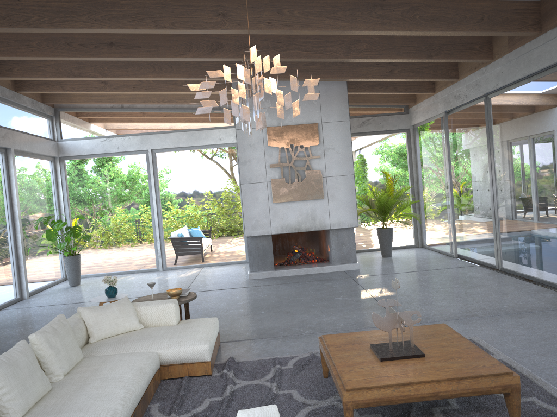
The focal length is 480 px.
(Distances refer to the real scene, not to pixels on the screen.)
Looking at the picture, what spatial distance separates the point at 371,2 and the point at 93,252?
7.93 meters

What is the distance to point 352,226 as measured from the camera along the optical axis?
341 inches

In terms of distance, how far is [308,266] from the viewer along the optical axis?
8.85 meters

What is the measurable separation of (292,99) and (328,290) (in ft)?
11.4

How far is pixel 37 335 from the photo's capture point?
3393 mm

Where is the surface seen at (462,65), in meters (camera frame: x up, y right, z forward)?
(2.35, 3.00, 7.89)

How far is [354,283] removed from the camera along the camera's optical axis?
7.47m

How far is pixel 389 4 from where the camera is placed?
5619 mm

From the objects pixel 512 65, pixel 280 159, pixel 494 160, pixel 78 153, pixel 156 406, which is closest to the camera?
pixel 156 406

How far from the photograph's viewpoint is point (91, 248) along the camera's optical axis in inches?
418

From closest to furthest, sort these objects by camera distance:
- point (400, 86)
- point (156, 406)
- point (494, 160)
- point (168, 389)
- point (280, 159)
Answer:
point (156, 406) < point (168, 389) < point (494, 160) < point (280, 159) < point (400, 86)

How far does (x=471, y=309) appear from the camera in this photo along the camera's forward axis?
5497mm

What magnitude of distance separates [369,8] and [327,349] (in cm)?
401

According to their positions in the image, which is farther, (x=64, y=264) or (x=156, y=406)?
(x=64, y=264)

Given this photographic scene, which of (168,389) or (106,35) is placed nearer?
(168,389)

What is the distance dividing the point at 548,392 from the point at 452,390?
96cm

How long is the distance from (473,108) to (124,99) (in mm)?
6730

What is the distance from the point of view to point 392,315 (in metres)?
3.33

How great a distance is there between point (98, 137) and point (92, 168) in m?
0.68

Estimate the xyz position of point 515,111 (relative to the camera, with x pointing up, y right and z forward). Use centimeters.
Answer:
(135, 330, 673)

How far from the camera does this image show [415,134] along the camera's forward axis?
10.7 meters

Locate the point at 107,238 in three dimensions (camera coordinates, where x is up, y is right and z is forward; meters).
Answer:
(-0.66, -3.75, 10.62)

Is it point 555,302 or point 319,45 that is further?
point 319,45
